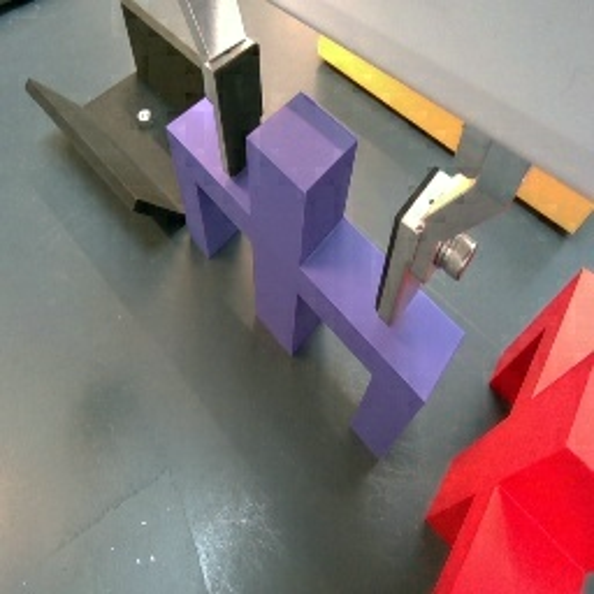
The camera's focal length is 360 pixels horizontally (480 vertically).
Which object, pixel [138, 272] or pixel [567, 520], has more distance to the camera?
Pixel [138, 272].
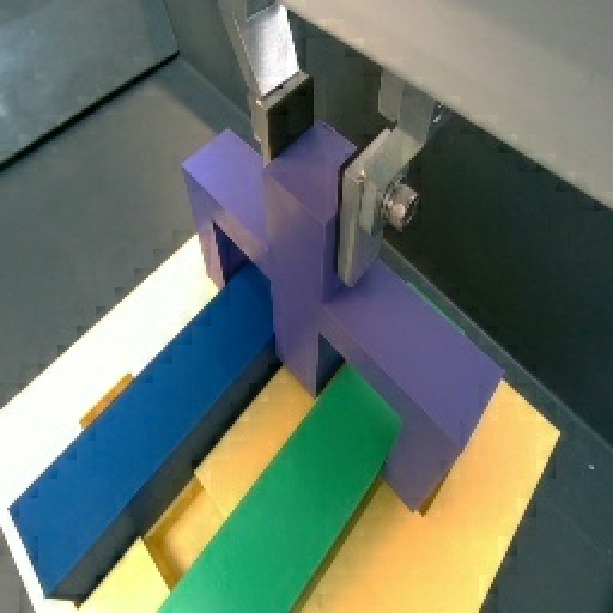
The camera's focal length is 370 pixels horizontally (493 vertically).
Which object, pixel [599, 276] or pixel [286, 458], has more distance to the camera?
Pixel [599, 276].
